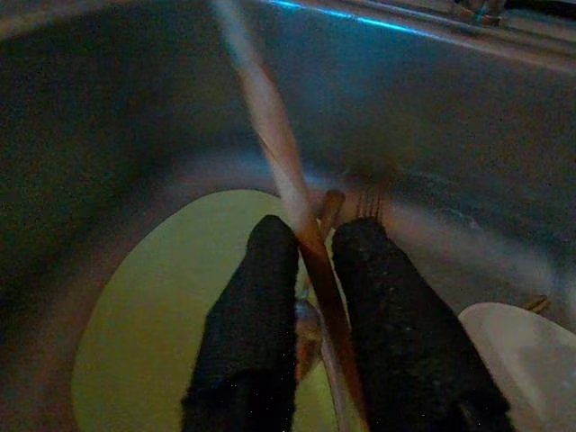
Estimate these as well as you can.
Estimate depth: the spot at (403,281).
That's 0.070 m.
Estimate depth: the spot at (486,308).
That's 0.271 m.
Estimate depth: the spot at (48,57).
That's 0.202 m.
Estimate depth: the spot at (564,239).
That's 0.297 m.
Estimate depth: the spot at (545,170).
That's 0.278 m.
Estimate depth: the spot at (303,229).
That's 0.097 m.
